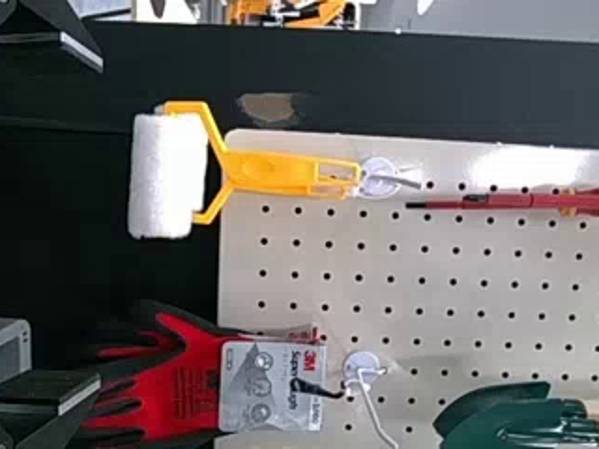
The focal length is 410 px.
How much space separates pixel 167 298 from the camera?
0.393m

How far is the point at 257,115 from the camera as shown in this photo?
393mm

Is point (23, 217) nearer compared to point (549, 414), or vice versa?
point (549, 414)

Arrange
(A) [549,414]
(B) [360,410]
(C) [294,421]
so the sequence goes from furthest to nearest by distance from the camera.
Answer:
(B) [360,410]
(C) [294,421]
(A) [549,414]

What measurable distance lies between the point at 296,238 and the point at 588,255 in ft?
0.889

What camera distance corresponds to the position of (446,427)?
306 mm

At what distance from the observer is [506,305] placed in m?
0.376

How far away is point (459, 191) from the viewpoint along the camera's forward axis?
36.4 cm

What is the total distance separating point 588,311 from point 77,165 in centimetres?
50.1

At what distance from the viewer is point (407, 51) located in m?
0.386

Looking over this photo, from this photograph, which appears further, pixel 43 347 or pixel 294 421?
pixel 43 347

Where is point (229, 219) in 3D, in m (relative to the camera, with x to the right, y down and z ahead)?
(-0.063, -0.004, 0.363)

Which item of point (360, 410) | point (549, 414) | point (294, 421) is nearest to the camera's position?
point (549, 414)

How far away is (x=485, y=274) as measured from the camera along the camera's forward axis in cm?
37.2

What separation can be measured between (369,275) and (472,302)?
0.327 feet

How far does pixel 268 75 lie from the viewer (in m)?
0.389

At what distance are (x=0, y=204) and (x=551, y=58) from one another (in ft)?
1.786

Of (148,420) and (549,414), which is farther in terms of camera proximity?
(148,420)

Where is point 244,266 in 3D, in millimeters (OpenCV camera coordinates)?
(-50, 38, 367)

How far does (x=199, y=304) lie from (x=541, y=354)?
0.330m

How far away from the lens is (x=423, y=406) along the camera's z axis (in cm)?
38.3

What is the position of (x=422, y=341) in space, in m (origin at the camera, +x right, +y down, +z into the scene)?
(0.114, 0.109, 0.377)

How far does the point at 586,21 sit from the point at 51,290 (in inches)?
68.40
